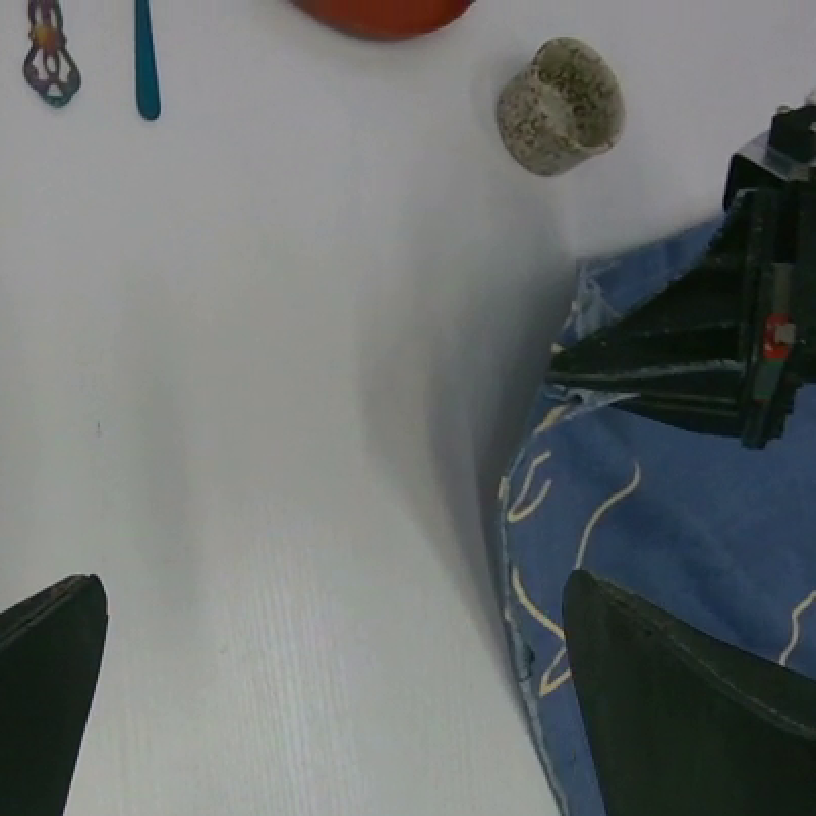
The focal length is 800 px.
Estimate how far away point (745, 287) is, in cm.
33.0
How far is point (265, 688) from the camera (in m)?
0.38
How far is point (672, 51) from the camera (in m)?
0.57
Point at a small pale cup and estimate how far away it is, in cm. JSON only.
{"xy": [560, 106], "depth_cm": 50.6}
